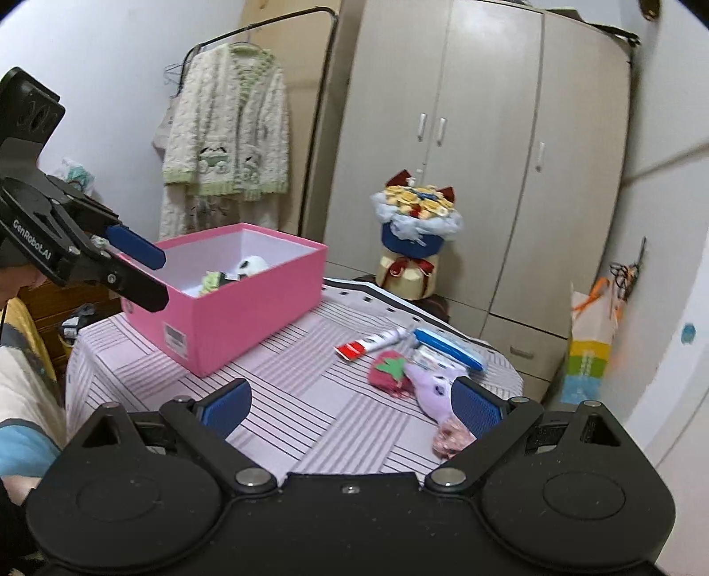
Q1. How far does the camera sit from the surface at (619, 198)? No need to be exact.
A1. Maybe 85cm.

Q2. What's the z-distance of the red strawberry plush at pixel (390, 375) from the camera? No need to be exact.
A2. Maybe 41cm.

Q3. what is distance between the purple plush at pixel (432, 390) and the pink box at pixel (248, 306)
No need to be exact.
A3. Around 25cm.

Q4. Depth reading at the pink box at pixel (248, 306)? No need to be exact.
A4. About 41cm from the camera.

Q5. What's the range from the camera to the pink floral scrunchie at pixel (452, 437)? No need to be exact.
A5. It's 32cm away.

